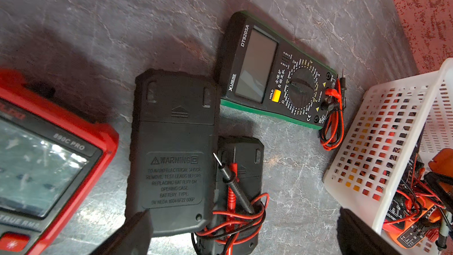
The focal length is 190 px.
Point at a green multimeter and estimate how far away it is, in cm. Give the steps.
Location: (279, 74)
Opposite edges: (266, 114), (285, 39)
Apparent span = √((285 - 266)² + (114 - 39)²) = 77 px
True span ≈ 7.9 cm
Depth = focal length · true span / apparent span = 190 · 7.9 / 77 = 19.5 cm
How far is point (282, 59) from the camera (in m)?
0.21
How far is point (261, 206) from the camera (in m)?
0.21
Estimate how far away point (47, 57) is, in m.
0.14
